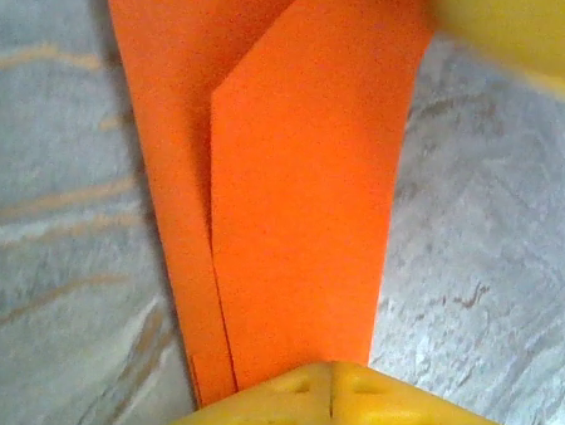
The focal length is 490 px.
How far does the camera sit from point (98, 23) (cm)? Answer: Approx. 6.6 cm.
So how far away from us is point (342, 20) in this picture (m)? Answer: Approx. 0.084 m.
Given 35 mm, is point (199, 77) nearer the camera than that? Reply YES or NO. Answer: NO.
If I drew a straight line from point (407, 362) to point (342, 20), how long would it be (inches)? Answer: Approx. 3.0 in.
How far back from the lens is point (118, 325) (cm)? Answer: Approx. 7.1 cm.
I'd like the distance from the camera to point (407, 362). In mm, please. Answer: Approx. 112 mm.
